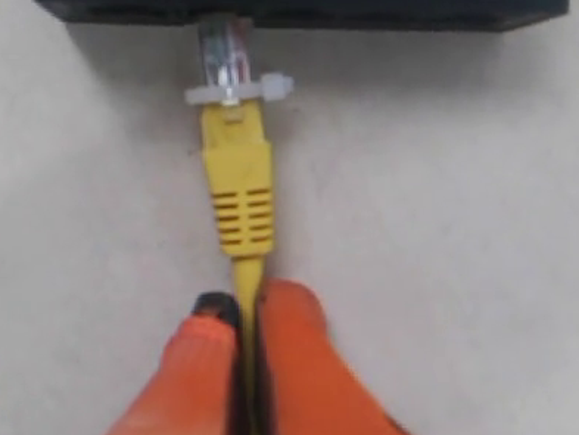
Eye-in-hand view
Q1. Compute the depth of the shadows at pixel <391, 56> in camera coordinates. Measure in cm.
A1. 14.0 centimeters

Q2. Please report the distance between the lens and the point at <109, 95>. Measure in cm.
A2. 13.3 centimeters

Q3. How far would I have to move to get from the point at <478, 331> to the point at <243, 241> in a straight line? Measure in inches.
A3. 2.3 inches

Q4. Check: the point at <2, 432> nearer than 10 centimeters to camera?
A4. no

